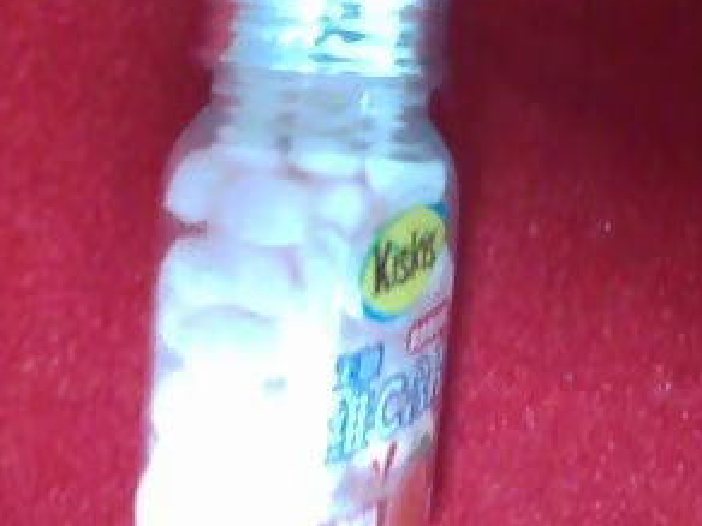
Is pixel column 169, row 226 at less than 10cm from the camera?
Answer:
Nope
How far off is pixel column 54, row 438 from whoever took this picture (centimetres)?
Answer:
About 21.6cm
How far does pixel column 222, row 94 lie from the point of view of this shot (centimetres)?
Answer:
About 18.5cm
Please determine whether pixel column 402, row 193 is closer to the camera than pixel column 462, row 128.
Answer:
Yep
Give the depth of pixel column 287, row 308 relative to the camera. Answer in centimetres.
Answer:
About 17.5cm
